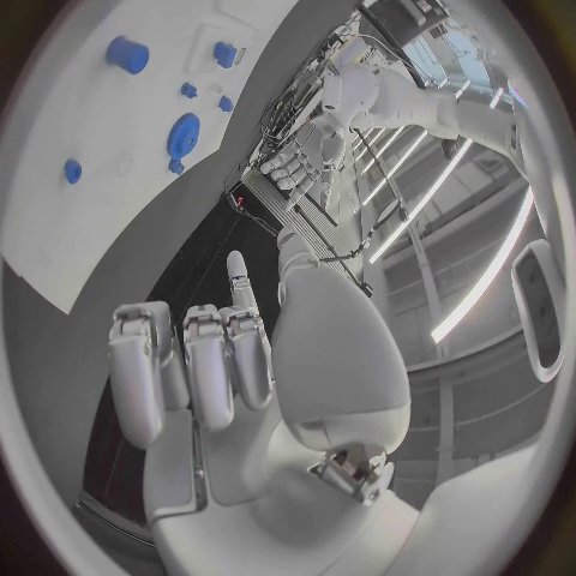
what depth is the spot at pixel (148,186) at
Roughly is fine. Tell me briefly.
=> From where the picture was taken, the spot at pixel (148,186) is about 17cm away.
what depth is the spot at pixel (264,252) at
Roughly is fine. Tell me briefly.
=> From where the picture was taken, the spot at pixel (264,252) is about 105cm away.
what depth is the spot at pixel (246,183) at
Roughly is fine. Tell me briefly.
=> From where the picture was taken, the spot at pixel (246,183) is about 96cm away.
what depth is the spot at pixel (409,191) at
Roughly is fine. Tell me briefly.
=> From where the picture was taken, the spot at pixel (409,191) is about 328cm away.
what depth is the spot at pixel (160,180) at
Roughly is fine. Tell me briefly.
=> From where the picture was taken, the spot at pixel (160,180) is about 19cm away.
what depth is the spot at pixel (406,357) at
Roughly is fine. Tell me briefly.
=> From where the picture was taken, the spot at pixel (406,357) is about 210cm away.
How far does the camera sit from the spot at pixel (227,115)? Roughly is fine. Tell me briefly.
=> The range from the camera to the spot at pixel (227,115) is 25cm.
